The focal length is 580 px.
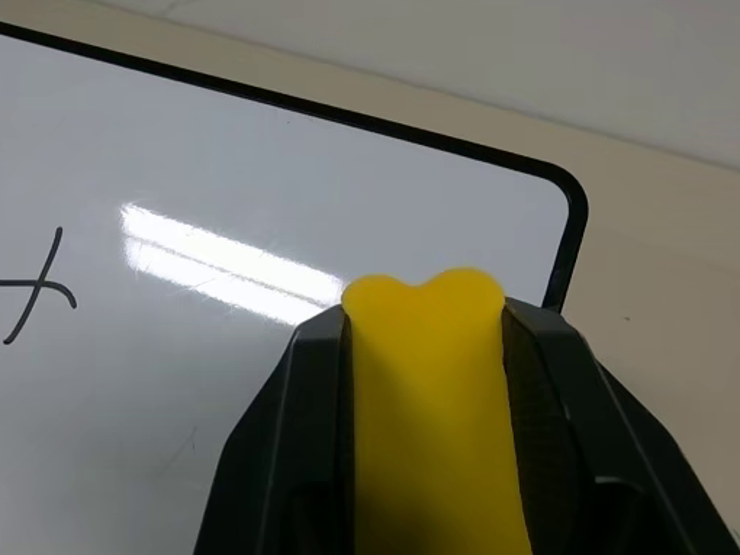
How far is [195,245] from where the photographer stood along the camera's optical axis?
17.0cm

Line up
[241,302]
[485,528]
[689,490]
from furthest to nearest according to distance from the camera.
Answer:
1. [241,302]
2. [485,528]
3. [689,490]

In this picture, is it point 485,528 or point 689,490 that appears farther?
point 485,528

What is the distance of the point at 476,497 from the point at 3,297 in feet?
0.510

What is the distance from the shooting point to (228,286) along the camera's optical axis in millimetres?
166

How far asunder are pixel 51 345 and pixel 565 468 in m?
0.153

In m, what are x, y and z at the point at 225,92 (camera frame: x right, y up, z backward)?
(-0.046, 0.059, -0.180)

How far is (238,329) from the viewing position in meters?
0.162

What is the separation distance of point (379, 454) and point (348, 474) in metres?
0.020

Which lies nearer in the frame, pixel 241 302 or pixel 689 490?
pixel 689 490

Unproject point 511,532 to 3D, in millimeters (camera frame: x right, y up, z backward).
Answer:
(21, -38, -85)

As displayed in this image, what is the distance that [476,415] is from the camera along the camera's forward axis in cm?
9.2

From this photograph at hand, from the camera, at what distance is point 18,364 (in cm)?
16.6

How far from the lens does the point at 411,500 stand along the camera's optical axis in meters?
0.088

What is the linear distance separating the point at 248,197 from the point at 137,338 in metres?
0.052

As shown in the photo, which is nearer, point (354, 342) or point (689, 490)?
point (689, 490)

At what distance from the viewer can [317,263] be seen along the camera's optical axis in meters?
0.164

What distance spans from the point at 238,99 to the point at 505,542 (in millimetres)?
148

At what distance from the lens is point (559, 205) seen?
15.6 cm

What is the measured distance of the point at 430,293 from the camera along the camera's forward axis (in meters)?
0.100

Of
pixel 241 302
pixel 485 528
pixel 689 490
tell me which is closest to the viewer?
pixel 689 490

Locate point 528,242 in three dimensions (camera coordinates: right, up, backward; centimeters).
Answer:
(4.3, 0.9, -15.4)

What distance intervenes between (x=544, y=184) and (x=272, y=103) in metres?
0.086
